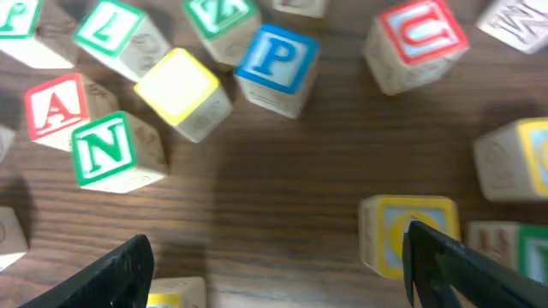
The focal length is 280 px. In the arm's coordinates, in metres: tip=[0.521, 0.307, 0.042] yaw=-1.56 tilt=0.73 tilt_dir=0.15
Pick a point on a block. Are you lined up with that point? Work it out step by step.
Block: pixel (58, 108)
Where the gripper would land if lowered straight down: (281, 249)
Offset right in the picture ≈ -0.107 m
Offset up in the picture ≈ 0.064 m
Picture right, in the arm's axes = (cos(yaw), sin(yaw)) = (cos(-1.56), sin(-1.56)) = (0.011, -1.000)
Picture up, in the arm's axes = (-sin(yaw), cos(yaw)) = (1.000, 0.011)
Move = offset right · picture right + offset up · picture up = -0.107 · (0.011, -1.000) + 0.064 · (1.000, 0.011) = (0.063, 0.108) m
Target = tip + move = (0.521, 0.307) + (0.063, 0.108) = (0.584, 0.415) m
Distance to move = √(0.063² + 0.108²) = 0.125 m
Lined up (within 0.02 m)? 0.125 ≥ 0.02, so no
